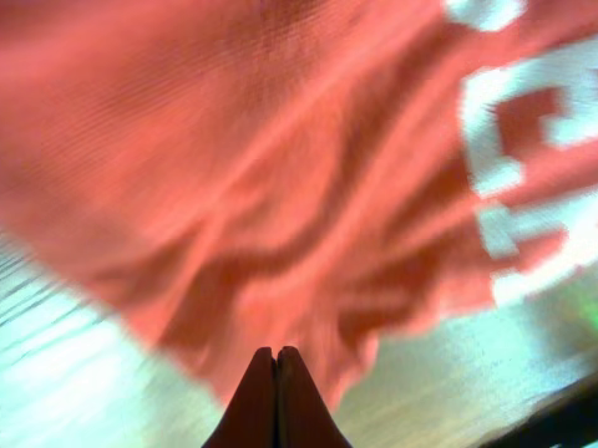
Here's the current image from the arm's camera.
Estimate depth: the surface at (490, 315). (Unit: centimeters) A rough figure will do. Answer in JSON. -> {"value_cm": 23}
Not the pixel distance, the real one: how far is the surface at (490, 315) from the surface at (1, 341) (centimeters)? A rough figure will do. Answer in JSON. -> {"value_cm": 23}
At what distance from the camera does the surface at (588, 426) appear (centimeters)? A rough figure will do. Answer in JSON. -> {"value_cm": 33}
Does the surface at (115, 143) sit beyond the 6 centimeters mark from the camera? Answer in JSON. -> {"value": true}
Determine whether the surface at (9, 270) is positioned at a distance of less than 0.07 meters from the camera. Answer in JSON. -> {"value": false}
